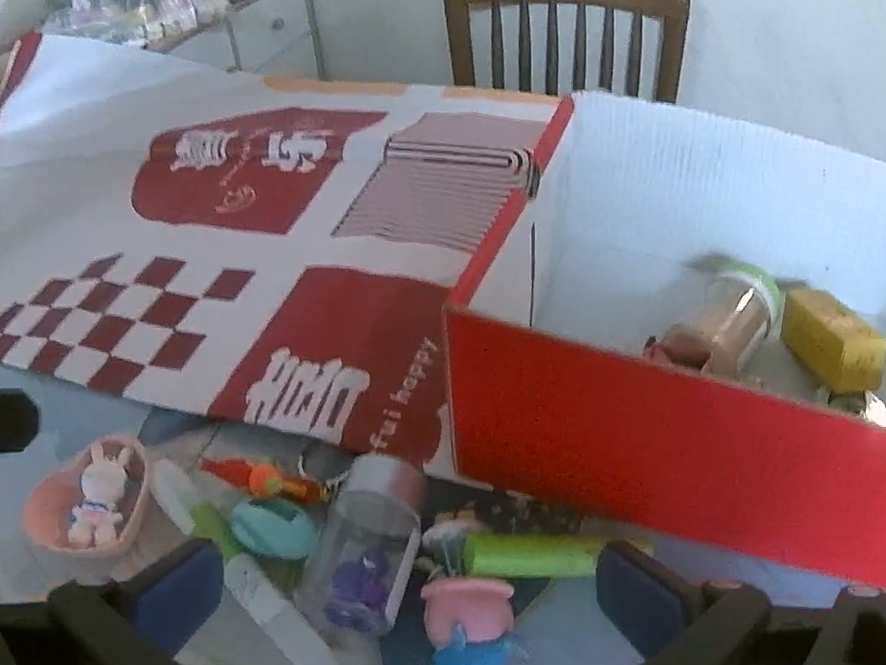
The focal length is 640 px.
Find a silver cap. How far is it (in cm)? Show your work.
Pixel: (387, 480)
Edge pixels: (350, 469), (425, 491)
Size in pixels = √((425 - 350)² + (491 - 469)²) = 78 px
Actual size ≈ 3.3 cm
Distance = focal length · actual size / size in pixels = 640 · 3.3 / 78 = 27.1 cm
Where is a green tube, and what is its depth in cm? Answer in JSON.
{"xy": [529, 556], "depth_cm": 24.5}
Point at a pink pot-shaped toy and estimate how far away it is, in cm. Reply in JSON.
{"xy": [469, 603], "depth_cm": 23.3}
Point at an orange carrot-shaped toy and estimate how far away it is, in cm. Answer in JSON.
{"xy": [256, 476], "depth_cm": 28.0}
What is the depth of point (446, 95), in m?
0.596
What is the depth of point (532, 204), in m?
0.288
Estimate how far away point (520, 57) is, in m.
1.115
